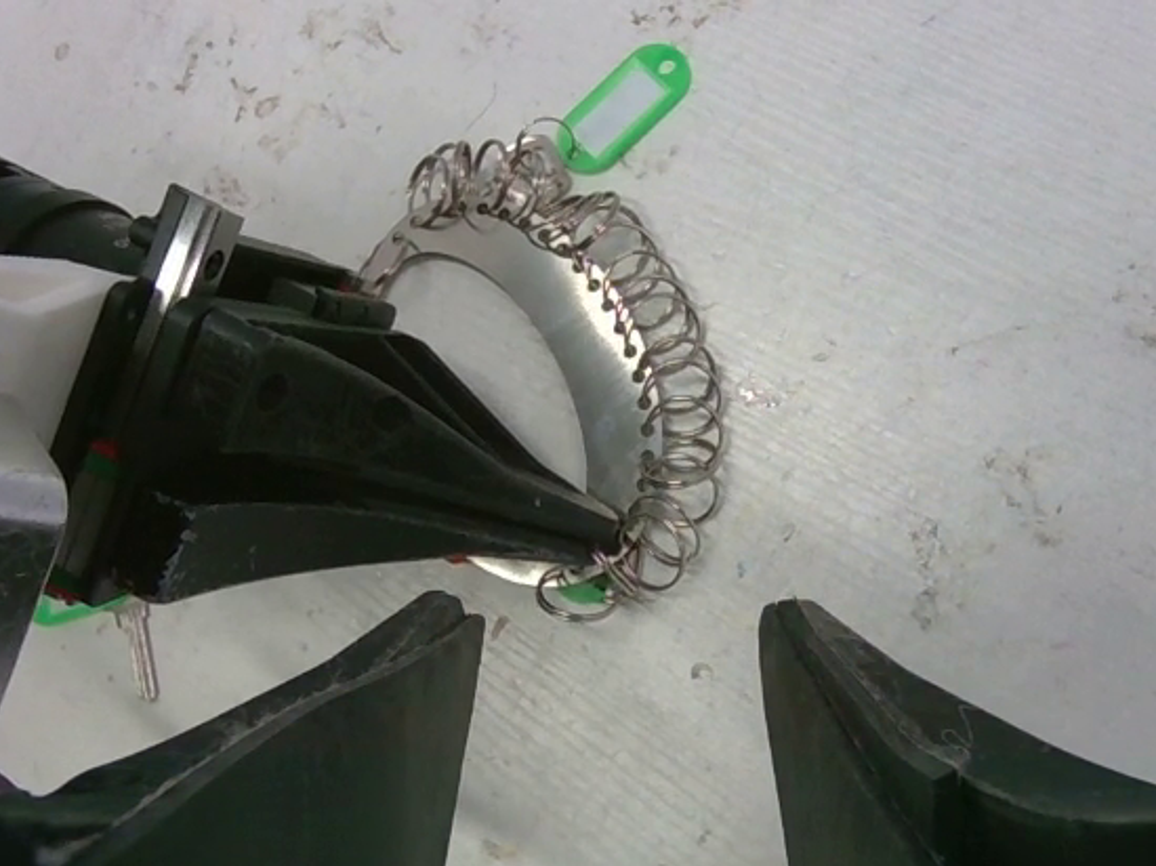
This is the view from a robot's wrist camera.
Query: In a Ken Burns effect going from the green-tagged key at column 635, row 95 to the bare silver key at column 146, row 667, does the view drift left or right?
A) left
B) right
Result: A)
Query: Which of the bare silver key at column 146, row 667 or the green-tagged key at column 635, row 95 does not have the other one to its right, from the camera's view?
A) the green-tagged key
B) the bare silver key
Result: A)
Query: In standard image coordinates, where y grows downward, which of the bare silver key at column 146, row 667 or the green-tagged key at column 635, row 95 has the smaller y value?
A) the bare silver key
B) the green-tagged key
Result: B)
